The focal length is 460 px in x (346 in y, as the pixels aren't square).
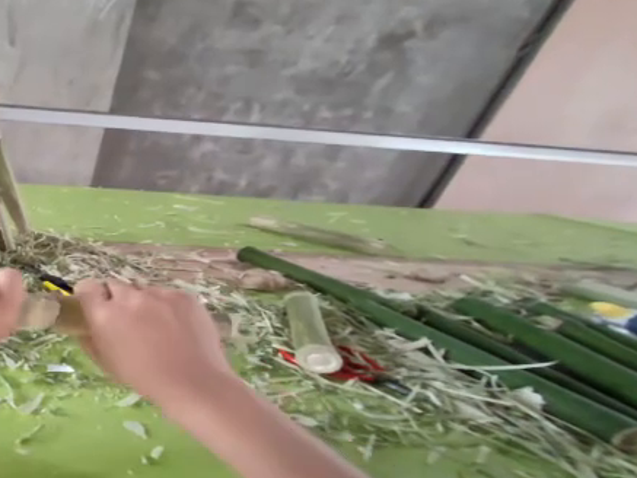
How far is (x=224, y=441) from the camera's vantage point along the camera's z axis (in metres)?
0.267

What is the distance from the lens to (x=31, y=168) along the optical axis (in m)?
1.579

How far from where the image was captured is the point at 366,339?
672 mm

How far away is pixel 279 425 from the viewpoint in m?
0.281

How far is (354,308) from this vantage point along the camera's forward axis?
0.744 metres

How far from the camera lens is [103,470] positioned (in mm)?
269

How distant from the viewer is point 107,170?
2.299 meters

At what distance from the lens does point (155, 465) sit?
29.7 centimetres

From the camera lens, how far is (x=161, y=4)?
2126 mm
